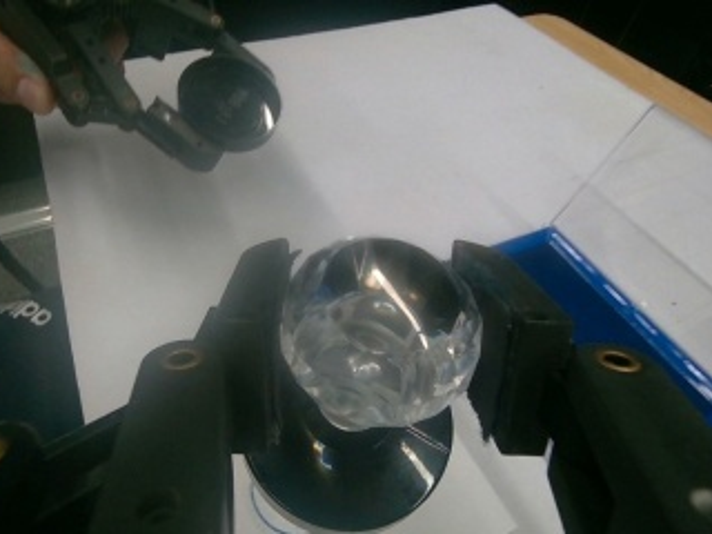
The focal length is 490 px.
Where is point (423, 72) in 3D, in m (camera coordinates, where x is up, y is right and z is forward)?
(0.178, 0.062, 0.445)

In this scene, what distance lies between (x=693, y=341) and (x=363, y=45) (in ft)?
1.198

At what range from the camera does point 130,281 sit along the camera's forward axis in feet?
0.856

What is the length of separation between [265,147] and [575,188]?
225 millimetres

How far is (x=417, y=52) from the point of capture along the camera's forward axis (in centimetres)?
47.0

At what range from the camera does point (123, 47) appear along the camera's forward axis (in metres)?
0.266

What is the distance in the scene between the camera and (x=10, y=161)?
1110 millimetres

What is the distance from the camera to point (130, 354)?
232 mm

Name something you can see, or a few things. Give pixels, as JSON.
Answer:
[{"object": "clear faceted knob", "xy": [377, 323]}]

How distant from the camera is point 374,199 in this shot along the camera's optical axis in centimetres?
32.5

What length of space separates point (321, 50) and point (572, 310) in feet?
1.091

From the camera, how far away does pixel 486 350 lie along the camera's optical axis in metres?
0.086

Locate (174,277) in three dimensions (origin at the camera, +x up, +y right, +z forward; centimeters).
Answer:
(-0.6, -10.2, 26.6)

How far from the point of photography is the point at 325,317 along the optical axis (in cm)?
8.4

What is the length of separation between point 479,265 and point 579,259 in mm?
217

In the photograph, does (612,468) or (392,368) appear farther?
(392,368)

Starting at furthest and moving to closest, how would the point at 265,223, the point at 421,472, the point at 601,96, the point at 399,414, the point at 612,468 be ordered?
the point at 601,96 → the point at 265,223 → the point at 421,472 → the point at 399,414 → the point at 612,468
